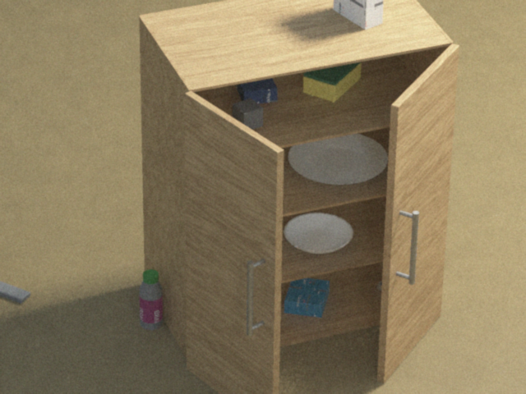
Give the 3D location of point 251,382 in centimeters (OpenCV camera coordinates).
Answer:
(-2.1, 32.7, 400.3)

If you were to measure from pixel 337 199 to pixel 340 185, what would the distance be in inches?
1.93

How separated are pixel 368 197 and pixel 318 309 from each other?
0.934 feet

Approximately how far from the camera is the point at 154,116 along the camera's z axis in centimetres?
408.6

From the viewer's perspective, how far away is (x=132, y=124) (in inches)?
191.65

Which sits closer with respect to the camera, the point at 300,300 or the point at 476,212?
the point at 300,300

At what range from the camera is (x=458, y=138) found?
4837mm

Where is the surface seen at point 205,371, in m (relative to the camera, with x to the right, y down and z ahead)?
(-0.104, 0.315, 4.113)

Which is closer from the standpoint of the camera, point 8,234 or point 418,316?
point 418,316

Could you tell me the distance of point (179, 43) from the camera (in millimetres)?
3977

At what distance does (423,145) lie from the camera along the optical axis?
156.14 inches

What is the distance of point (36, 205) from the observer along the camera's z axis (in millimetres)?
4604

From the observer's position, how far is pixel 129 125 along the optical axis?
191.43 inches

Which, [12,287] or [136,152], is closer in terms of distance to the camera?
[12,287]

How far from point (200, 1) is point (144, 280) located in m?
1.272

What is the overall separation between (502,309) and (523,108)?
74.3 centimetres

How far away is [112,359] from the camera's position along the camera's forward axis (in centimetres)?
418.6
